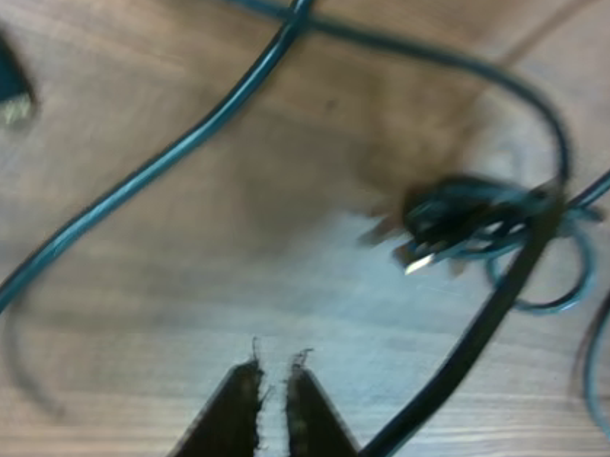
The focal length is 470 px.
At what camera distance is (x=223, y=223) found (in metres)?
0.174

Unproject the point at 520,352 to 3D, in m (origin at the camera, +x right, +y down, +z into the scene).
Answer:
(0.130, 0.075, 0.293)

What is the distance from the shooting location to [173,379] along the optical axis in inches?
7.50

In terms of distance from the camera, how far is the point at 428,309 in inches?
9.53

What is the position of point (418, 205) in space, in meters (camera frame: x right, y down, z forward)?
(0.049, -0.010, 0.210)

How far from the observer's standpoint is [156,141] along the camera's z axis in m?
0.152

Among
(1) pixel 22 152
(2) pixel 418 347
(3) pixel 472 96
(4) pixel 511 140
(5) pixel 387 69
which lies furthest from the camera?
(2) pixel 418 347

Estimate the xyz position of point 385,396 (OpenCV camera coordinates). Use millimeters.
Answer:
(42, 89, 253)

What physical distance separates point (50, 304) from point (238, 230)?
7.0cm

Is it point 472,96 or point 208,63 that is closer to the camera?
point 208,63

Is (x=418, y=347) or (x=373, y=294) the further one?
(x=418, y=347)

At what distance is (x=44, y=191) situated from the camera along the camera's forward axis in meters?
0.143

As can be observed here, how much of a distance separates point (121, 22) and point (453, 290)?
0.193 meters

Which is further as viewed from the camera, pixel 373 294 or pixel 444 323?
pixel 444 323

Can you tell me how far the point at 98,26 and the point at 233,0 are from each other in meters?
0.042

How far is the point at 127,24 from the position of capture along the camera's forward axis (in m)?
0.136

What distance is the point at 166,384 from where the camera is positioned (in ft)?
0.623

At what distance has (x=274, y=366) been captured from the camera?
0.693 ft

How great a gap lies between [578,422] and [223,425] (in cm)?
38.6

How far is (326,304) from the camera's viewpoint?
21.1cm

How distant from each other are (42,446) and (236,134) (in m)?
0.140

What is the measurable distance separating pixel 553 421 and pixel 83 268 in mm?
340

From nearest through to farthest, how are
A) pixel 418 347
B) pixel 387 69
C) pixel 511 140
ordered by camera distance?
pixel 387 69 < pixel 511 140 < pixel 418 347
